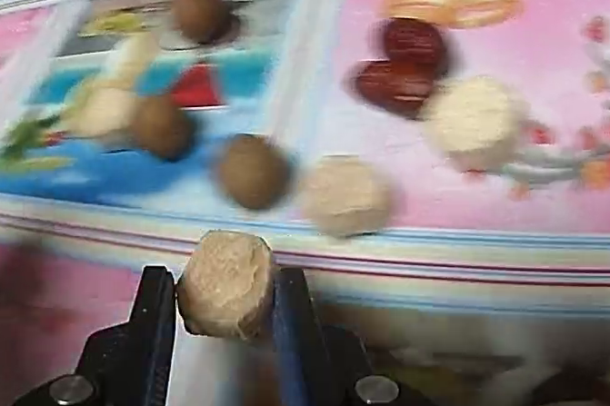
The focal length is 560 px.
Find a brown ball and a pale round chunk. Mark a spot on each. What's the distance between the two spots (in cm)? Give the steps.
Brown ball: pixel (252, 165), depth: about 15.6 cm
Pale round chunk: pixel (226, 284), depth: about 11.1 cm
Offset in the image plane: about 2.3 cm
Depth offset = 15.6 - 11.1 = 4.5 cm
Total distance = sqrt(offset in the image plane^2 + depth offset^2) = sqrt(2.3^2 + 4.5^2) = 5.1 cm
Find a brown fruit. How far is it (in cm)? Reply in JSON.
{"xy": [418, 43], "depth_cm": 16.4}
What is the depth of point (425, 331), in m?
0.122
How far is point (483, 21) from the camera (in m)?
0.179
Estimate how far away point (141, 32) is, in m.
0.249
